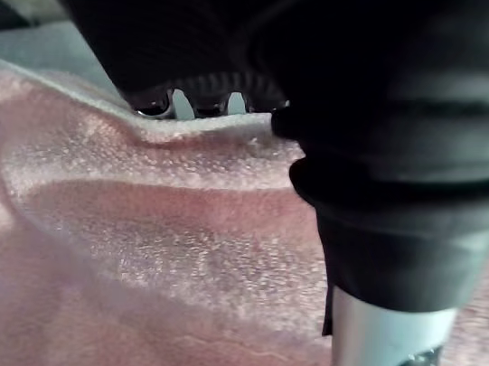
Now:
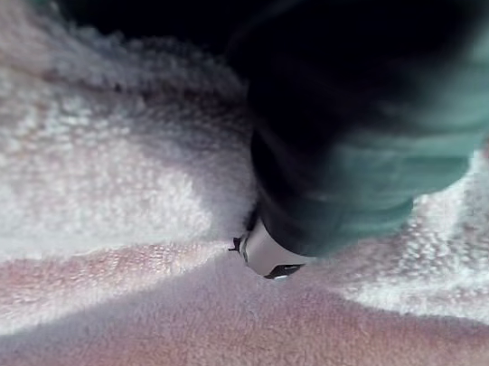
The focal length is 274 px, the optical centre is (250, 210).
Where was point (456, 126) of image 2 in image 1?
out of view
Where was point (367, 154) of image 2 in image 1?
moved
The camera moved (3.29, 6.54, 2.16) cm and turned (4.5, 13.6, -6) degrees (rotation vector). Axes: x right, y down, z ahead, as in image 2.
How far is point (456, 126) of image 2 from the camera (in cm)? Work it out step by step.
Match in image 1: out of view, so can't triangulate
Estimated depth ≈ 6.6 cm
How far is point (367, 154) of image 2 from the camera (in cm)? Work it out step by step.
Match in image 1: it moved, so can't triangulate
Estimated depth ≈ 7.7 cm
